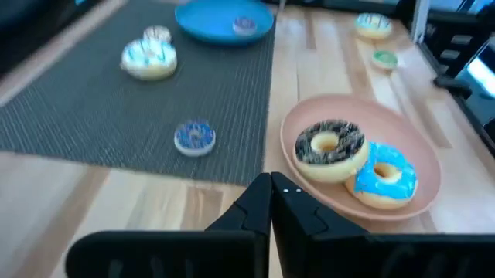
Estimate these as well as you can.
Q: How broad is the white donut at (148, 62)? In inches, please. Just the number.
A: 3
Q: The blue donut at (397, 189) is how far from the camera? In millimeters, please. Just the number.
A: 258
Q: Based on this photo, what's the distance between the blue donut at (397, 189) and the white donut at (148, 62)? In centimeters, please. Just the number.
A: 37
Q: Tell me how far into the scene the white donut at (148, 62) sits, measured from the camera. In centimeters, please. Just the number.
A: 38
